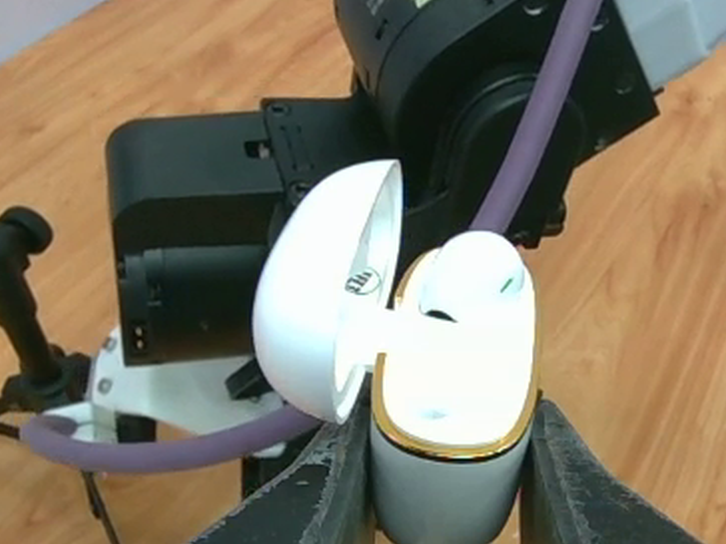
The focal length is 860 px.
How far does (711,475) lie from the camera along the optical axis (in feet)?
1.434

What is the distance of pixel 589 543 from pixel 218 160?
17.5 centimetres

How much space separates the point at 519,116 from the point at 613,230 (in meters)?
0.401

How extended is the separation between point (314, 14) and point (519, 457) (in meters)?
0.720

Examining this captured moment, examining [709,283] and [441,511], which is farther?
[709,283]

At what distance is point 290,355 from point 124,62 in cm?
67.5

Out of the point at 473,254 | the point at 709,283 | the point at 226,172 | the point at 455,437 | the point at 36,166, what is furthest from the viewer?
the point at 36,166

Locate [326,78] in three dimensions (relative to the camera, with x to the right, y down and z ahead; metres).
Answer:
(-0.028, -0.156, 0.712)

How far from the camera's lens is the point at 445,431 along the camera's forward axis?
11.0 cm

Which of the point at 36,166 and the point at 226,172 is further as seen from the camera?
the point at 36,166

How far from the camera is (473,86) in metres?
0.204

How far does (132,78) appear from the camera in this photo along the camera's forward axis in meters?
0.718

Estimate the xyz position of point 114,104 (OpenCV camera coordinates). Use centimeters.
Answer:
(-18.8, -12.8, 69.4)

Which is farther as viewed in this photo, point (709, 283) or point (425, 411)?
point (709, 283)

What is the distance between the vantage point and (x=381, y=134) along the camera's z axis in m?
0.253

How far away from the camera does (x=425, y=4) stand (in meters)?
0.210

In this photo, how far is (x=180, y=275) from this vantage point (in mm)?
238

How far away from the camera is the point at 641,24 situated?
0.207 metres

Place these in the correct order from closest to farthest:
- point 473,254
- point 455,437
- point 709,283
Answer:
1. point 455,437
2. point 473,254
3. point 709,283

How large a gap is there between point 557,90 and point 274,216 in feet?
0.277

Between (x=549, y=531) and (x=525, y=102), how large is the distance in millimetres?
124

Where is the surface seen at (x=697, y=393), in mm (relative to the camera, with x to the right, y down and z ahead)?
(192, 70, 476)

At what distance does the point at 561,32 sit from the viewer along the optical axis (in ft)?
0.609
